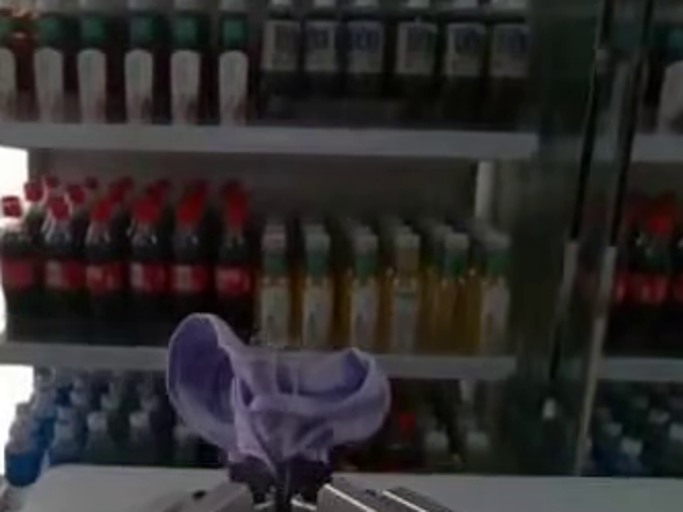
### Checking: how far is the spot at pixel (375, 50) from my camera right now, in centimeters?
109.3cm

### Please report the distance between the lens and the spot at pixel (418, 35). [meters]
1.097m

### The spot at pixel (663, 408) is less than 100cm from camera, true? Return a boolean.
false

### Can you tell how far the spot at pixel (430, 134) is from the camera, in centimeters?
109.2cm

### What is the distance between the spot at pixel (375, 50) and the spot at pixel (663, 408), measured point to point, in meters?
0.851m

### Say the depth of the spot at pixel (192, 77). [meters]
1.053m

